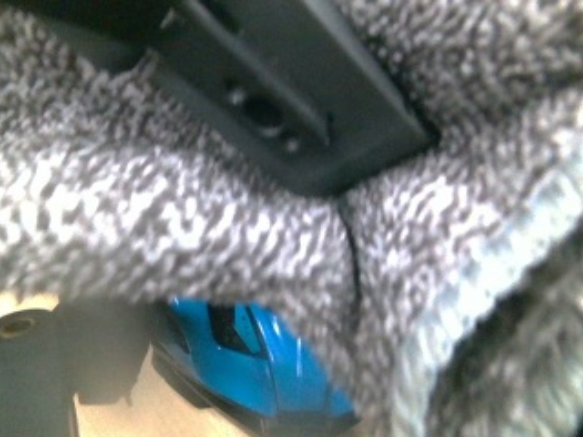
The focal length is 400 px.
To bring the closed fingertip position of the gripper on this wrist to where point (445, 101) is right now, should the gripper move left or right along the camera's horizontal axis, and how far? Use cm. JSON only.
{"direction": "right", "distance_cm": 2.1}

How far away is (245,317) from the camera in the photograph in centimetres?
8.0

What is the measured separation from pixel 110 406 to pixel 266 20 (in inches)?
3.67

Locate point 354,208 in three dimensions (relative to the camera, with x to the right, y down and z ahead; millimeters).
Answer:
(9, -1, 60)

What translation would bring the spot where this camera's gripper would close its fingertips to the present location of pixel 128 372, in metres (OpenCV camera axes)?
(-0.038, 0.031, -0.020)

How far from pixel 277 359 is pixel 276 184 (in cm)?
3.8

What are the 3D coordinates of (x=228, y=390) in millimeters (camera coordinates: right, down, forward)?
(-13, 36, 82)

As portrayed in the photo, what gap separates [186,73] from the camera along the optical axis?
4.7cm

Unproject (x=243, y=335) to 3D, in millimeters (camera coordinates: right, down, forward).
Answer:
(-10, 24, 80)

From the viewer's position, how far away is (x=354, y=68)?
48mm

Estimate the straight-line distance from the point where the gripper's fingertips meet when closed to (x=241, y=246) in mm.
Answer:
58

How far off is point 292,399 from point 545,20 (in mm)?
73

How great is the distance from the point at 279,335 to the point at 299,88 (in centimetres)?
4.9

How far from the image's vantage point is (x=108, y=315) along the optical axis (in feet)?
0.31

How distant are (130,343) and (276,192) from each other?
6.3 cm

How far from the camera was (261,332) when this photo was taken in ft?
0.26

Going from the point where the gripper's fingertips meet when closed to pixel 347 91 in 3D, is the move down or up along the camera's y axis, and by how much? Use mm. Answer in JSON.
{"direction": "up", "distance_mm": 22}

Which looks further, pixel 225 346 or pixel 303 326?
pixel 225 346

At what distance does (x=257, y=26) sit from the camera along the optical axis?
0.148 ft

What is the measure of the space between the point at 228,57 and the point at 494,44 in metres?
0.03

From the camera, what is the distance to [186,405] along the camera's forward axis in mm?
92

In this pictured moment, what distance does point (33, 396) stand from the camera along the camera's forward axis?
0.216 ft

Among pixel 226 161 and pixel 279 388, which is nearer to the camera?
pixel 226 161

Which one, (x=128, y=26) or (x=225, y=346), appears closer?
(x=128, y=26)

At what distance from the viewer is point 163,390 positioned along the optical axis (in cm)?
9.4
